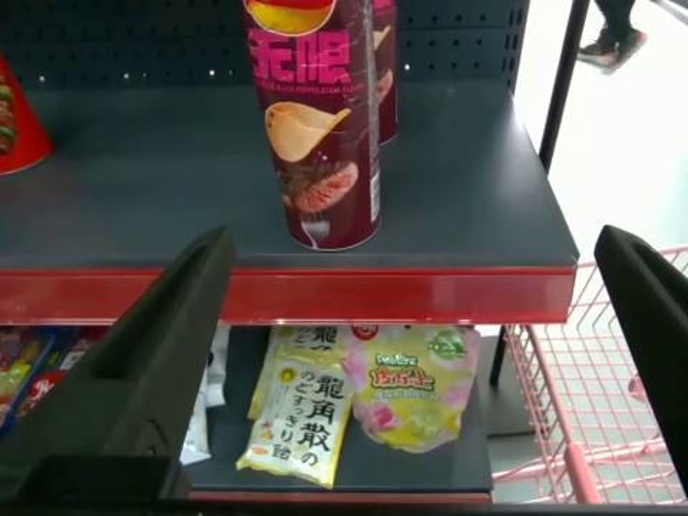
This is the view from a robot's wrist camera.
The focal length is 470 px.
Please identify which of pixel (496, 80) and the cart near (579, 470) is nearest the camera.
the cart near (579, 470)
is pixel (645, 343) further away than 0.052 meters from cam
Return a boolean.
true
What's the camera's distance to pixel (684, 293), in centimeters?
about 9 centimeters
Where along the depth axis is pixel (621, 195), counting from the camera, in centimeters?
about 197 centimeters
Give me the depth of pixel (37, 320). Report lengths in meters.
about 0.35 meters
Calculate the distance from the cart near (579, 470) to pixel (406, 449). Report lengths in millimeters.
about 262 millimeters
